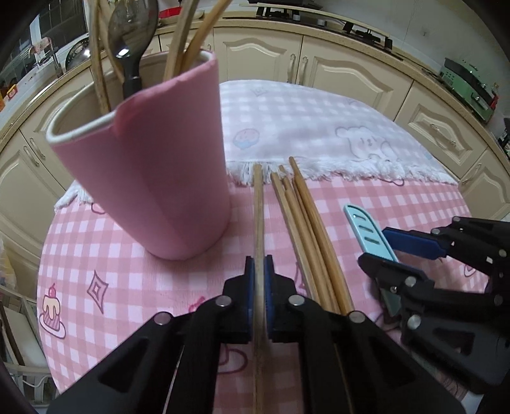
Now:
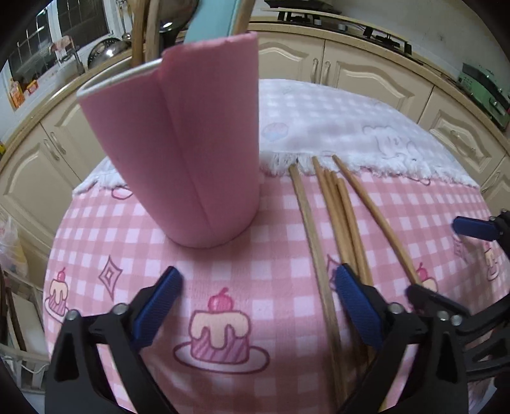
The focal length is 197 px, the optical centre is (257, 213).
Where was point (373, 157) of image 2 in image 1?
[344, 161]
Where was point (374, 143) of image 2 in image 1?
[346, 145]
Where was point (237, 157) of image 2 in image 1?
[202, 184]
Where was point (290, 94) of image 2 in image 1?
[263, 96]
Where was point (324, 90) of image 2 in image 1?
[298, 90]
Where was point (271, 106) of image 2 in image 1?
[243, 110]
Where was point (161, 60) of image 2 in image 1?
[115, 114]
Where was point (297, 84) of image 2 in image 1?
[271, 85]
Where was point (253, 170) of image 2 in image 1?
[220, 189]
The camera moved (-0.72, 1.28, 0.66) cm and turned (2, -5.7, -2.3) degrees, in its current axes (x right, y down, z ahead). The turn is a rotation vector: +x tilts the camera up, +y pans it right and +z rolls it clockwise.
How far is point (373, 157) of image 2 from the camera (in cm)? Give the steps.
In image 1: (344, 161)
Lens distortion: too large to triangulate
Estimated depth ≈ 15.9 cm
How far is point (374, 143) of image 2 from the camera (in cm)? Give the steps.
In image 1: (346, 145)
Lens distortion: too large to triangulate
Estimated depth ≈ 17.3 cm
